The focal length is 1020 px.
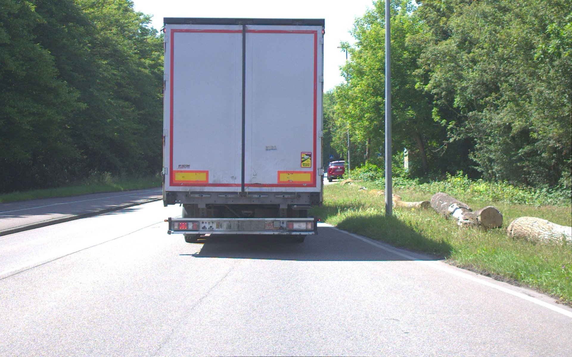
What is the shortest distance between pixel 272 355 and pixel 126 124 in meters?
54.8

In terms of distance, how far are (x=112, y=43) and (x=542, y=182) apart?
1483 inches

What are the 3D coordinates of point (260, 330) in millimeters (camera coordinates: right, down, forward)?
(-211, 1399, 9217)

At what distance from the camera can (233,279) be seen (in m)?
13.1

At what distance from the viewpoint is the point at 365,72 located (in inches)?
2105

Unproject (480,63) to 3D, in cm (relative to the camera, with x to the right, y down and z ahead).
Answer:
(772, -434, 3998)

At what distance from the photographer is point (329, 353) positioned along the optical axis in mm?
8131

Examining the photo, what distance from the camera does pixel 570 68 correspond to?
27.0 meters

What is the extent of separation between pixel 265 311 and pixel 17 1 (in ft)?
109

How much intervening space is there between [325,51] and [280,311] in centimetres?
641

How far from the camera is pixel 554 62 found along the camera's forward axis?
2912cm

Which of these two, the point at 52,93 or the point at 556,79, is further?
the point at 52,93

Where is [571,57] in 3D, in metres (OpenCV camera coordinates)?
(7.27, -2.94, 25.81)

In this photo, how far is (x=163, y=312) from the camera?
10.2m

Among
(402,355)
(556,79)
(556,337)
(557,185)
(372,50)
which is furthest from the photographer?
(372,50)

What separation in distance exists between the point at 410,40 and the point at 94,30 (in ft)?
58.3

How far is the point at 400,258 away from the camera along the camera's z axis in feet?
52.8

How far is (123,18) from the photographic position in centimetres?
6476

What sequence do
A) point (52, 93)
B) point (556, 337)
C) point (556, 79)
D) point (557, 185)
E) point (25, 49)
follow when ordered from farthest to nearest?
point (52, 93) > point (25, 49) > point (557, 185) > point (556, 79) > point (556, 337)

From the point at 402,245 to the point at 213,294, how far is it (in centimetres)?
732

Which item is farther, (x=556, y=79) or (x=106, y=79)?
(x=106, y=79)

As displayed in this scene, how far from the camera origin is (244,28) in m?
15.7

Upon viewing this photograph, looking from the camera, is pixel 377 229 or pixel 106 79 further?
pixel 106 79
